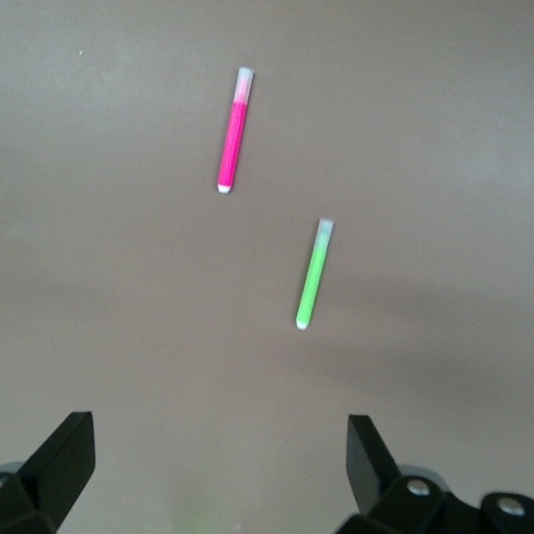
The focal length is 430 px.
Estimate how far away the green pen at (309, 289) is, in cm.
51.5
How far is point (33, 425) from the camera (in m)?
0.575
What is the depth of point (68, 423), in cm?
13.8
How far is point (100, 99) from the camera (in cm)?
47.7
